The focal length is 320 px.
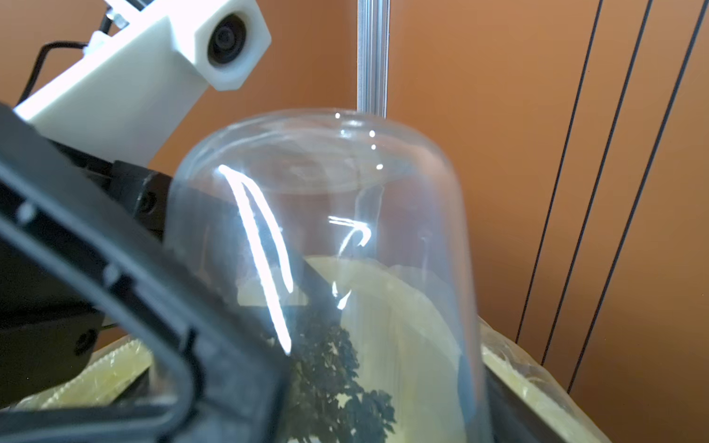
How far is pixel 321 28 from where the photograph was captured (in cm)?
53.5

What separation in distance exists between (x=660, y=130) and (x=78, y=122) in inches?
17.84

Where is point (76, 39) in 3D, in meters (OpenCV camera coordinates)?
(-0.363, -0.221, 0.356)

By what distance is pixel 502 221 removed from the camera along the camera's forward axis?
0.50 metres

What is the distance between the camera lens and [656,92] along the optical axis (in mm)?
326

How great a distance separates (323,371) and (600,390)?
50.9 cm

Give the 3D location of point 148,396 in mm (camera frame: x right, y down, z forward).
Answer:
(-50, 39, 74)

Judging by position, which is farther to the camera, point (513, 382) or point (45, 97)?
point (513, 382)

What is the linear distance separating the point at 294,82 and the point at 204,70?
47.2cm

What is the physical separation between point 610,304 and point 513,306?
12.6cm

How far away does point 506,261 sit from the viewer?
0.51 meters

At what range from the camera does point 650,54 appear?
32.0 cm

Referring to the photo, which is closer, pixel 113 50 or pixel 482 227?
pixel 113 50

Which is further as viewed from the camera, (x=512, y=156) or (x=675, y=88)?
(x=512, y=156)

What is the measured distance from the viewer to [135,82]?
0.10m

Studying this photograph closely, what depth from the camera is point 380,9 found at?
1.827 ft

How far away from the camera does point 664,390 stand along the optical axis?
0.39 m

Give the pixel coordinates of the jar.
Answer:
(364, 193)
